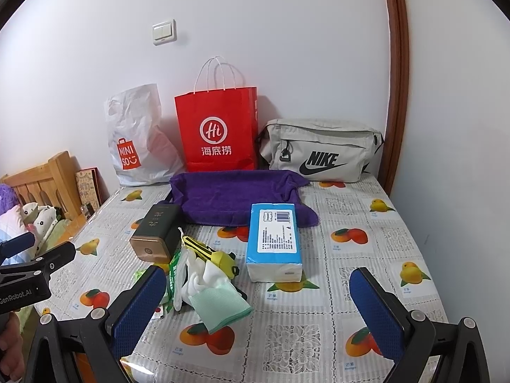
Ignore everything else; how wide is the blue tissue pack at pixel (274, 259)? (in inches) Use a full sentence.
The blue tissue pack at pixel (274, 259) is roughly 3.4 in across.
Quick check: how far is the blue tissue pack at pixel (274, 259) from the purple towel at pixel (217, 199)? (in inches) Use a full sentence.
The real-world distance between the blue tissue pack at pixel (274, 259) and the purple towel at pixel (217, 199) is approximately 11.7 in.
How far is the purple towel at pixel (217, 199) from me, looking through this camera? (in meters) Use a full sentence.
The purple towel at pixel (217, 199) is at a depth of 0.576 m.
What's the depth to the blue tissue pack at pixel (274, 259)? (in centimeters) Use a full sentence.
Along the camera's viewing axis, the blue tissue pack at pixel (274, 259) is 33.1 cm out.
